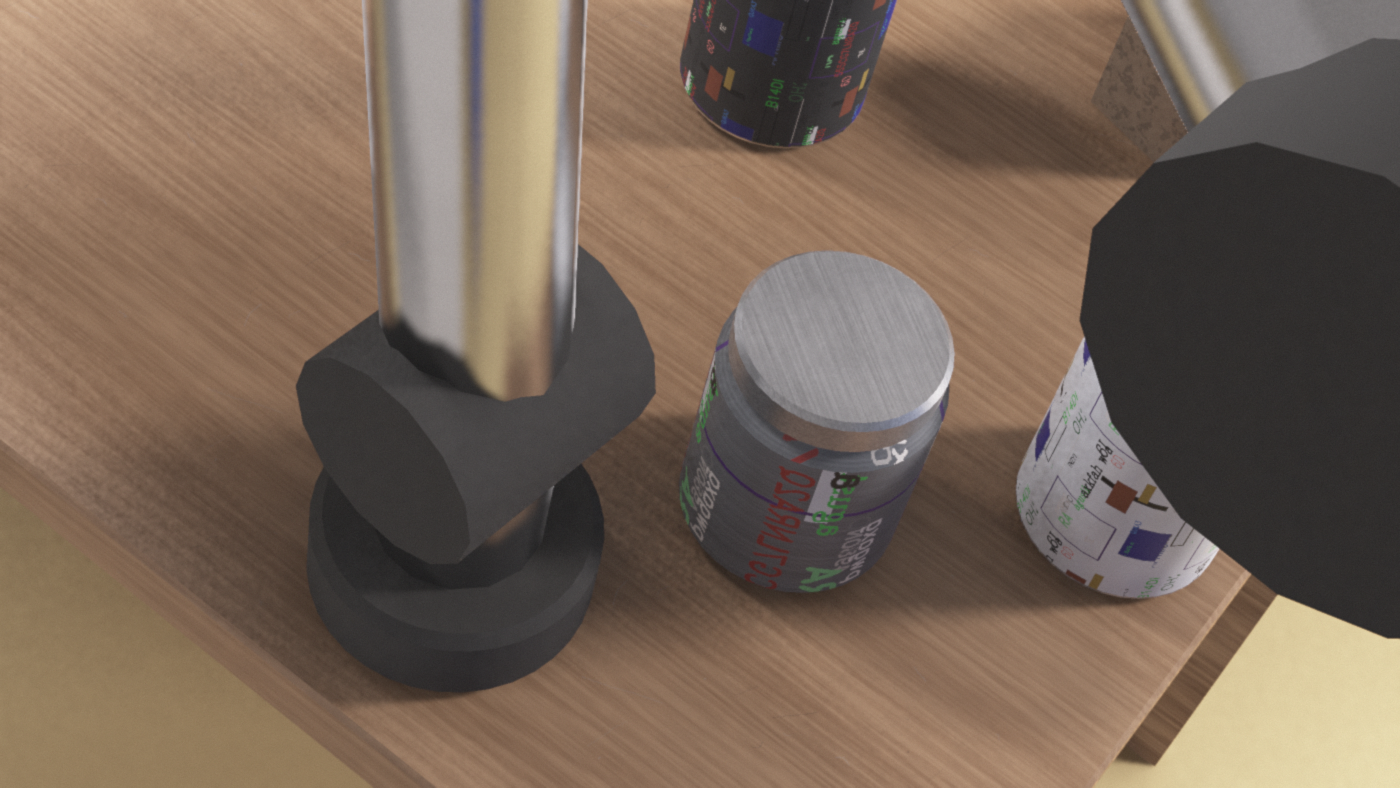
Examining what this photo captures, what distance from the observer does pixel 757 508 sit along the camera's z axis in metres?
0.755

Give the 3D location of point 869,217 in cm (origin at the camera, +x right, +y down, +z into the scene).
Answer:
(6.4, -6.7, 89.7)

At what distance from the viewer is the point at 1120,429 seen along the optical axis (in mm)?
314

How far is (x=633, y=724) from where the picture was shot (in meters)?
0.757

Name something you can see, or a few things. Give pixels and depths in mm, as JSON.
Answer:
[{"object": "jar", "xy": [815, 420], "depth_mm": 716}]

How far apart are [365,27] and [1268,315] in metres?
0.343

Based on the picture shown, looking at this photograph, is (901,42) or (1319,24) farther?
(901,42)

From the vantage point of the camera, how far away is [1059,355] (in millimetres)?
873

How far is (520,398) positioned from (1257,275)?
398 millimetres

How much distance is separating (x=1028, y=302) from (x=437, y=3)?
1.274 ft

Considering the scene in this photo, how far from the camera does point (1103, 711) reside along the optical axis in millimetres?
788

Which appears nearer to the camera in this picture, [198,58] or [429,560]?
[429,560]

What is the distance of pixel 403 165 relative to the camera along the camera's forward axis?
595 mm

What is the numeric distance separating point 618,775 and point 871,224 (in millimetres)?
255

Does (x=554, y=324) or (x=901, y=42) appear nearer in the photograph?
(x=554, y=324)

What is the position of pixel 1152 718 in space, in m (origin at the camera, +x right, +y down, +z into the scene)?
(0.340, 0.244, 1.776)

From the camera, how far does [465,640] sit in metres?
0.727

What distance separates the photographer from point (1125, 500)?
2.523ft
